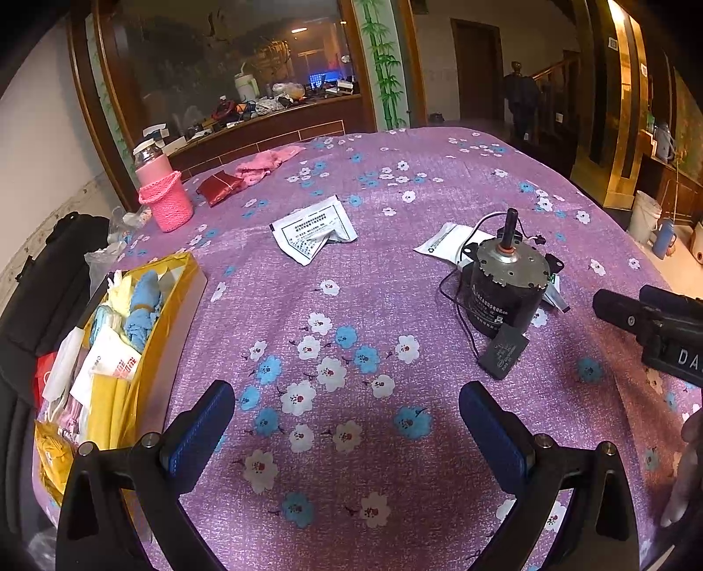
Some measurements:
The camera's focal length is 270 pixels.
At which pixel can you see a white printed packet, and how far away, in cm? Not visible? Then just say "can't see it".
313,228, 28.6 centimeters

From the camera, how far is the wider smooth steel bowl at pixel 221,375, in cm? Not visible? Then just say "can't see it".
can't see it

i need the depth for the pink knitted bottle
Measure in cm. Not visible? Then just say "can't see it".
36.6 centimeters.

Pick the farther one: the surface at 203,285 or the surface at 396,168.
The surface at 396,168.

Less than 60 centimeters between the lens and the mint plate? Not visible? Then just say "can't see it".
can't see it

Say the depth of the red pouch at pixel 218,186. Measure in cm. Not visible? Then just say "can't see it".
47.0 centimeters.

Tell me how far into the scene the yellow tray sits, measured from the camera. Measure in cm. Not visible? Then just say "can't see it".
21.7 centimeters.

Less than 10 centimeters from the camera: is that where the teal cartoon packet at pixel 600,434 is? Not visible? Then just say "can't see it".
can't see it

